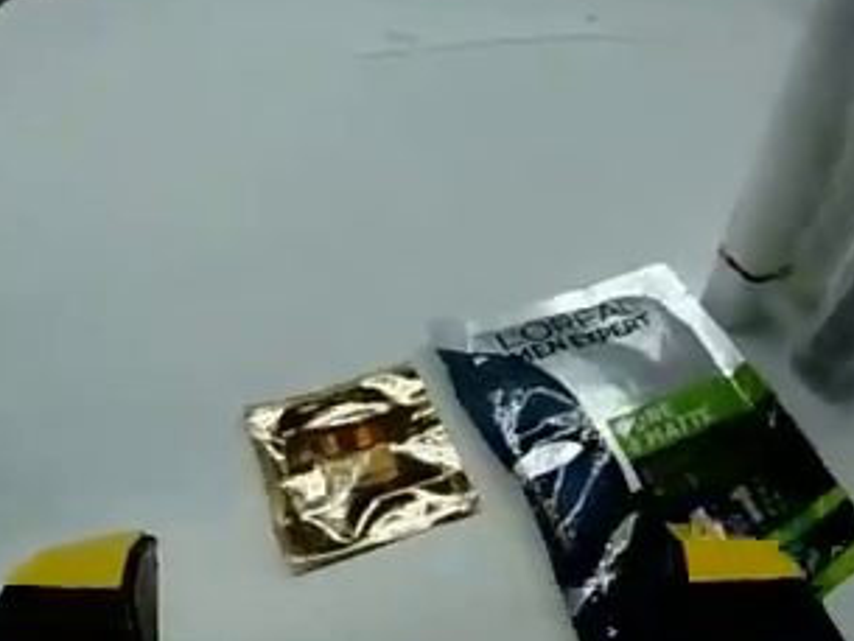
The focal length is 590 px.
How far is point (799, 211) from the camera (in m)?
0.178
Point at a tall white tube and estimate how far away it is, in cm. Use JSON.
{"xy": [816, 99], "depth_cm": 14.8}
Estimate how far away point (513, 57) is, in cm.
42.8
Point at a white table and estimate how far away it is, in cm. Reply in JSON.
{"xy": [275, 132], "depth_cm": 34.3}
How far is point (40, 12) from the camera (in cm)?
63.9
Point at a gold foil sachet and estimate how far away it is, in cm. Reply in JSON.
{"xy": [351, 463], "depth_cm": 18.8}
